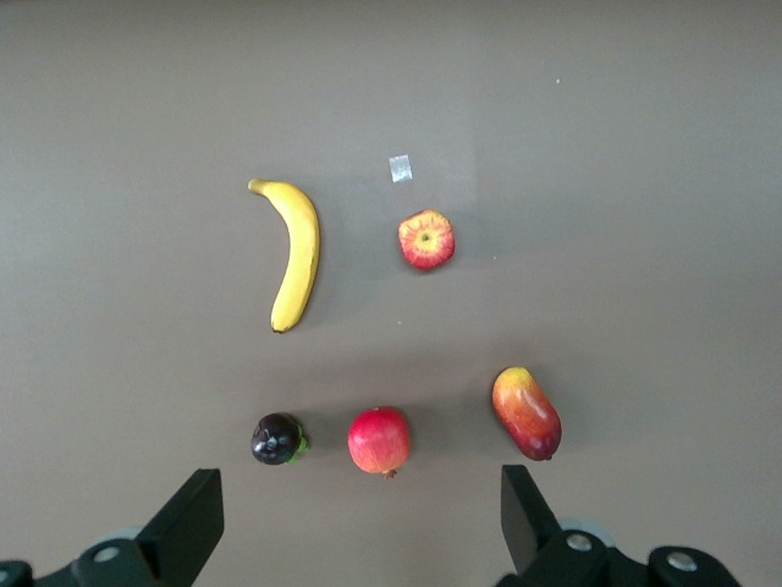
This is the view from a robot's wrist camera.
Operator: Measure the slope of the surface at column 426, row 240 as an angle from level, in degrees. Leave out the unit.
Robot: 6
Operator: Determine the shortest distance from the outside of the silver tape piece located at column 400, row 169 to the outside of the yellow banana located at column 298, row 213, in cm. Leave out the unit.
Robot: 10.1
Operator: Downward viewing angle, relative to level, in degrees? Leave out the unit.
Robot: 84
